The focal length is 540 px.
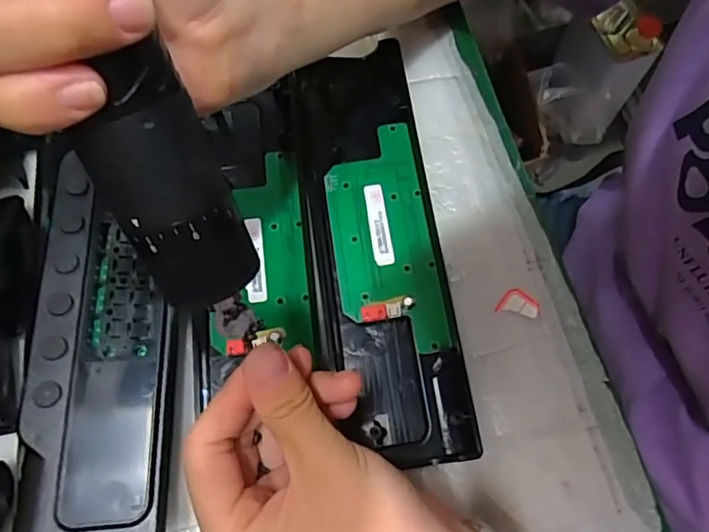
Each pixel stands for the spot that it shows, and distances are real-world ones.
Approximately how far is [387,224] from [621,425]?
0.541ft

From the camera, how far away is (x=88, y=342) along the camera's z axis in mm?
271

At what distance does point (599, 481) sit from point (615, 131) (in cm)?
106.2

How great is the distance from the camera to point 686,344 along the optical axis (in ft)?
0.975

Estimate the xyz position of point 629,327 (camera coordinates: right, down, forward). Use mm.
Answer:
(194, 43, 373)

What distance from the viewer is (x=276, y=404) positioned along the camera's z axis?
200 millimetres

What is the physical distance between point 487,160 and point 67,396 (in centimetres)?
26.0

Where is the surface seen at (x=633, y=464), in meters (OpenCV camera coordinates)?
(0.145, 0.103, 0.273)

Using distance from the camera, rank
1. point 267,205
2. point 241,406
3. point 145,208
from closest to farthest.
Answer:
point 145,208, point 241,406, point 267,205

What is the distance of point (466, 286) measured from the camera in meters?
0.304

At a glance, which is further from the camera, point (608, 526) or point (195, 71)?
point (608, 526)

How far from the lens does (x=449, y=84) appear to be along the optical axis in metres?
0.350

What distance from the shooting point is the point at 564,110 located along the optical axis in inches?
43.05

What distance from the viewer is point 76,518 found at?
0.242 meters

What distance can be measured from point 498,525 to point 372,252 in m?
0.153

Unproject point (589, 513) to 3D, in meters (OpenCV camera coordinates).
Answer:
(0.118, 0.124, 0.266)

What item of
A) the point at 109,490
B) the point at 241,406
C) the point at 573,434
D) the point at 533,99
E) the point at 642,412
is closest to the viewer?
the point at 241,406

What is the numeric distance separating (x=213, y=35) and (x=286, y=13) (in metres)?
0.036

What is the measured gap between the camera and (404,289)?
11.57 inches

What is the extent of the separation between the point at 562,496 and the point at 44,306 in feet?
0.900

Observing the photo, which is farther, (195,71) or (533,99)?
(533,99)

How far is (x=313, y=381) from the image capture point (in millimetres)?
224

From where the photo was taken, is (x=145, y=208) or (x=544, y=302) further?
(x=544, y=302)
